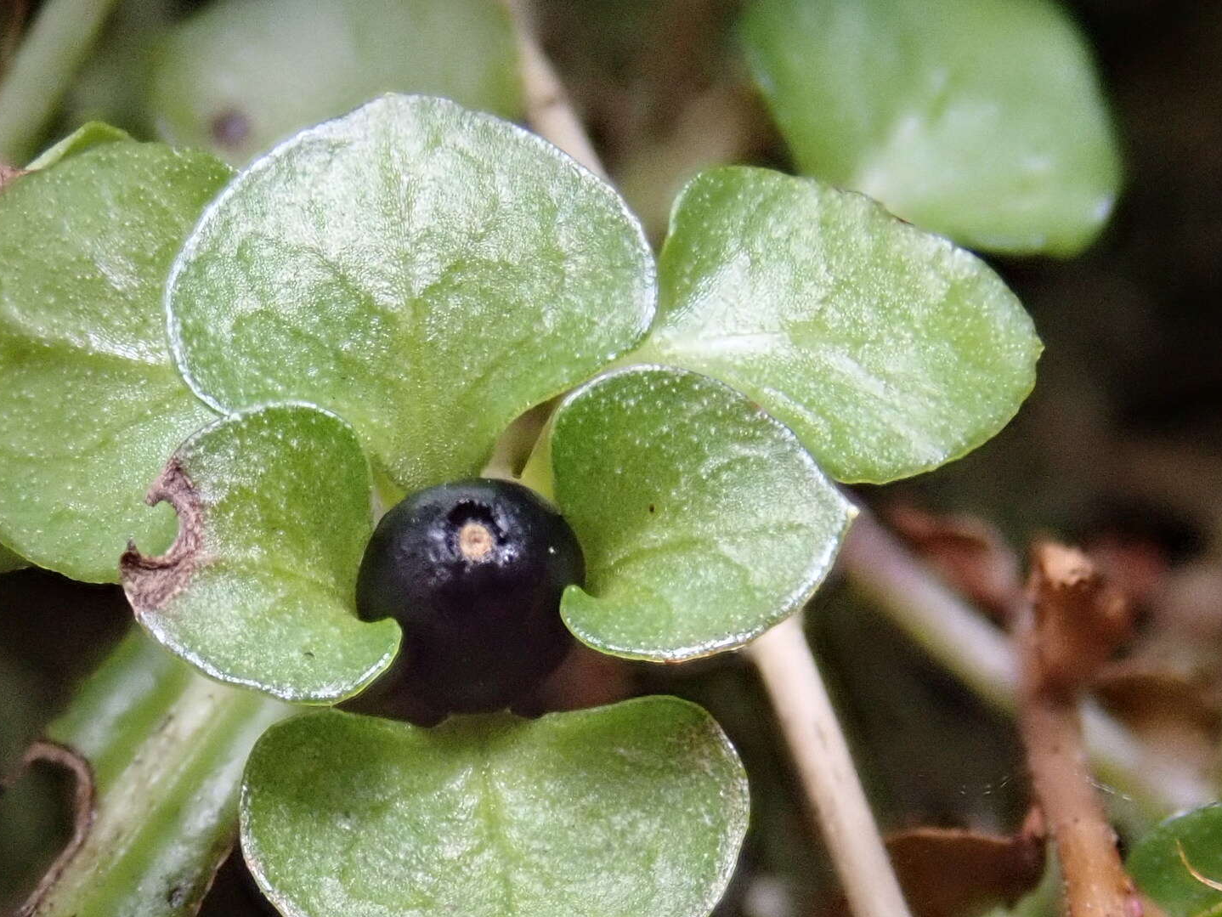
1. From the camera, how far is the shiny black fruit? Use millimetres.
62 millimetres.
